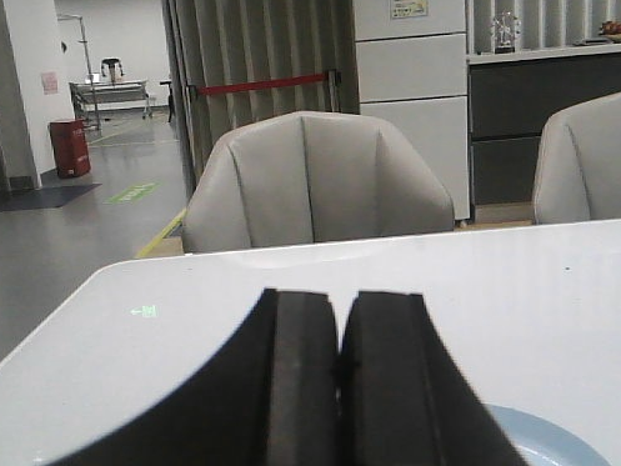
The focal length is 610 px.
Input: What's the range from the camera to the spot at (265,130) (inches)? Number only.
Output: 47.4
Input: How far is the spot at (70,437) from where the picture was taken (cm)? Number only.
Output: 51.3
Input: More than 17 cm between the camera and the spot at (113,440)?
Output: no
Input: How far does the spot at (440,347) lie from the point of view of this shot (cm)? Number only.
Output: 9.9
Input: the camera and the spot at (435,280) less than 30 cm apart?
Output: no
